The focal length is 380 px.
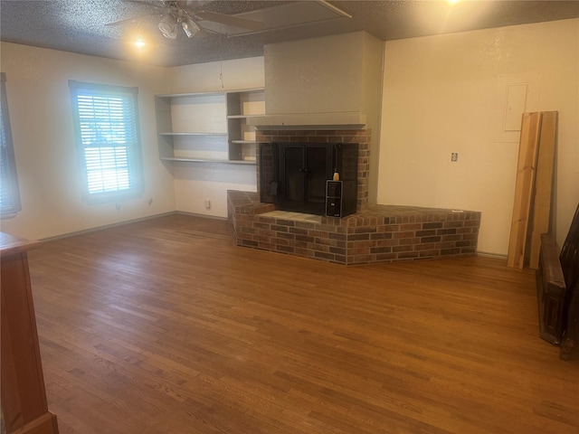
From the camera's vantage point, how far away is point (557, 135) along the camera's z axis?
378cm

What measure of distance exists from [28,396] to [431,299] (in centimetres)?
282

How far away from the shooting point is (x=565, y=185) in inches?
151

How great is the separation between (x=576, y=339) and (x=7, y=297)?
3.02m

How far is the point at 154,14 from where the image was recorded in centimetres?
270

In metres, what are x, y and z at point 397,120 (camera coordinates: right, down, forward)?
(1.29, -1.15, 4.55)

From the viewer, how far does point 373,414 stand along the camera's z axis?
1.92 m

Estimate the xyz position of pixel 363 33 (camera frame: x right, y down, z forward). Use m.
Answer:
(0.77, -1.92, 4.00)

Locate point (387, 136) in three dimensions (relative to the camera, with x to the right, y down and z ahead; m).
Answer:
(1.19, -0.97, 4.65)

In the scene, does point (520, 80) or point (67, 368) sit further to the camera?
point (520, 80)

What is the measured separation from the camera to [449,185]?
4395 mm

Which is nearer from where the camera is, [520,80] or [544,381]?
[544,381]

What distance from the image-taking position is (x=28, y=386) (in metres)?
1.62

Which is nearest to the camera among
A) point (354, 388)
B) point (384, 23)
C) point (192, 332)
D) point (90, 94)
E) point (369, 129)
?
point (354, 388)

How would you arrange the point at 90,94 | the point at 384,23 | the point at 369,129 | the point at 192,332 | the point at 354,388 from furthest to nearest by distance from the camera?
the point at 90,94 → the point at 369,129 → the point at 384,23 → the point at 192,332 → the point at 354,388

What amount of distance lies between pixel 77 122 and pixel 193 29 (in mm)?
3308

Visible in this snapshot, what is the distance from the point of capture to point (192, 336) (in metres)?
2.66

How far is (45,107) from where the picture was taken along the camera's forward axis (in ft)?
15.9

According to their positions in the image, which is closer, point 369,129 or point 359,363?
point 359,363

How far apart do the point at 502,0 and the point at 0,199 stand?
5543 millimetres

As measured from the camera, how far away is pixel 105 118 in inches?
218

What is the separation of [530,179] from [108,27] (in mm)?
4503

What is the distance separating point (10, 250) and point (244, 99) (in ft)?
15.1
